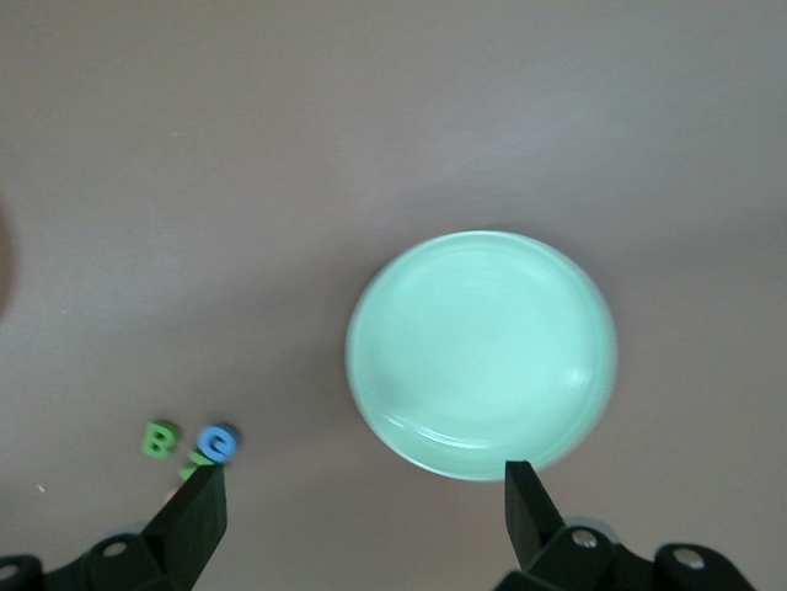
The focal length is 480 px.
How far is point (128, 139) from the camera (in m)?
0.38
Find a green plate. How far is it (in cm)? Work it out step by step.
Pixel: (482, 353)
Edges: (347, 355), (615, 355)
Size in the image = 615 - 347 = 268 px
True size ≈ 20.1 cm
Distance from the camera = focal length · true size / size in the image = 480 · 20.1 / 268 = 36.0 cm
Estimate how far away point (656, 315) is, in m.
0.37
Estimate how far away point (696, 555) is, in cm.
9.4
